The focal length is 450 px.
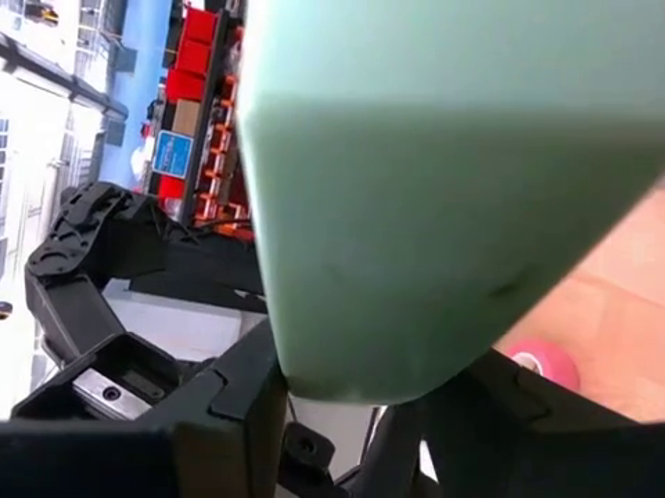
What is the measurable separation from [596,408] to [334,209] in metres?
0.05

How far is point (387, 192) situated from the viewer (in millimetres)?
39

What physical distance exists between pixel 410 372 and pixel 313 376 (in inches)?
0.70

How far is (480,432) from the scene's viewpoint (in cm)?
7.0

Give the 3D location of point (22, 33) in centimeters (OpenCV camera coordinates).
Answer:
(-230.5, -160.5, 317.2)

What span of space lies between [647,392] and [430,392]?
30.1 cm

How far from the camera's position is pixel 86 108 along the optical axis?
375.0 cm

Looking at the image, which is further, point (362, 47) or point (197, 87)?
point (197, 87)

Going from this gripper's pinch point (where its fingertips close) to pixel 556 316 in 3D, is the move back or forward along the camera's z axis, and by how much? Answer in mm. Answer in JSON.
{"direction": "forward", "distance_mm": 286}

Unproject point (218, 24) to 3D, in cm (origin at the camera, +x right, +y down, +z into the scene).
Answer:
(-50.0, -98.2, 192.7)

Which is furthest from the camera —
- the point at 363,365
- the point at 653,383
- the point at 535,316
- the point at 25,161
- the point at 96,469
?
the point at 25,161

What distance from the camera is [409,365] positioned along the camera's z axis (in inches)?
2.96

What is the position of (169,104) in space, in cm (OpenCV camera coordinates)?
(-74.9, -66.5, 201.6)

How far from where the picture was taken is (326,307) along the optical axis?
0.190 ft

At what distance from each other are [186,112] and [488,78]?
85.97 inches

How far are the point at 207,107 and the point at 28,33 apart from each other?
231.2 centimetres

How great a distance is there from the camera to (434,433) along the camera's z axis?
0.289ft

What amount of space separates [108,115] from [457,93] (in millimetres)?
4445

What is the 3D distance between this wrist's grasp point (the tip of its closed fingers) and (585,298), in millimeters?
330

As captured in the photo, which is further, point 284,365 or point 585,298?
point 585,298

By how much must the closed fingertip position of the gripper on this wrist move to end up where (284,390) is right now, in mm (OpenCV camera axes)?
(-12, 8, -22)

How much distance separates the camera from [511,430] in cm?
6.2

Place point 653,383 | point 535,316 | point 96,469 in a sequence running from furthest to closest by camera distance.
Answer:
point 535,316 > point 653,383 > point 96,469

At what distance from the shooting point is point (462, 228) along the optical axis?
0.140 feet

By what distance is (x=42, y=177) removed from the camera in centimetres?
356.5

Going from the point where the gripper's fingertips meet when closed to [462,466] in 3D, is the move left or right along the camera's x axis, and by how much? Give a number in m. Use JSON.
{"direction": "right", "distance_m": 0.019}

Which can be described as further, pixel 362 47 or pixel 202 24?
pixel 202 24
